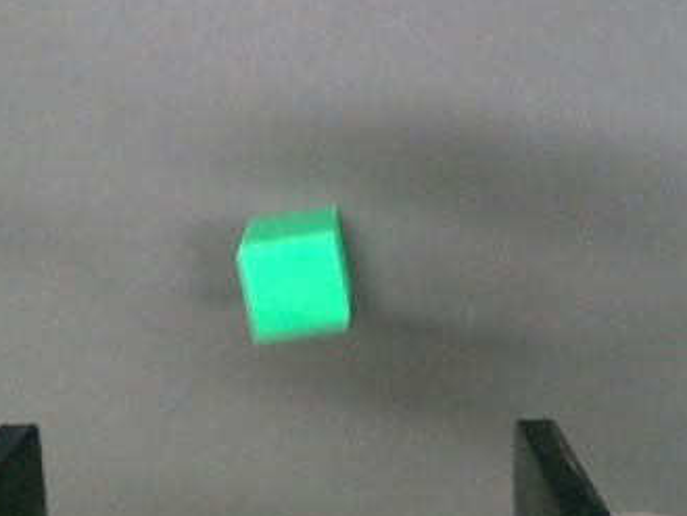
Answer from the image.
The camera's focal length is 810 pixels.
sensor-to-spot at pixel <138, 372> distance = 33.7 centimeters
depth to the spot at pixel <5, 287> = 32.5 centimeters
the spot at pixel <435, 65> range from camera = 29.5 centimeters
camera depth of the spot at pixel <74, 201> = 31.3 centimeters
